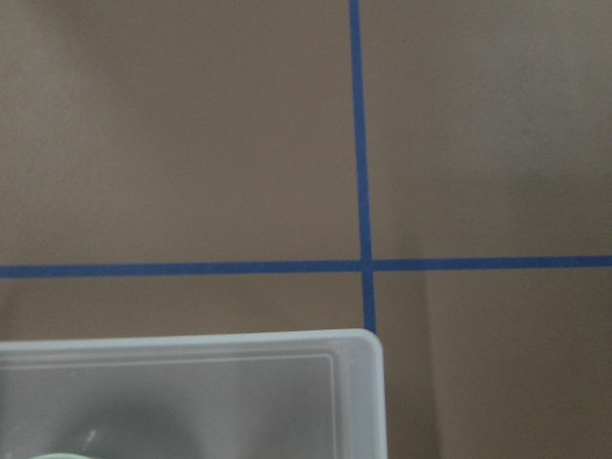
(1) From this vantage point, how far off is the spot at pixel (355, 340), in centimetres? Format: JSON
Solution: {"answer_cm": 28.4}
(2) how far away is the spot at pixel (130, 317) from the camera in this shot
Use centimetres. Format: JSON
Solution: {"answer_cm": 35.6}
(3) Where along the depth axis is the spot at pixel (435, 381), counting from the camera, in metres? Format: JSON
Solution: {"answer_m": 0.366}
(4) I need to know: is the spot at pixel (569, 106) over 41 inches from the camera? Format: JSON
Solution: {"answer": false}
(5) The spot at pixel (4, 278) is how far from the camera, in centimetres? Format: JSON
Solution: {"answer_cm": 35.4}
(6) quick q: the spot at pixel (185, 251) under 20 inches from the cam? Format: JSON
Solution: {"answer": true}
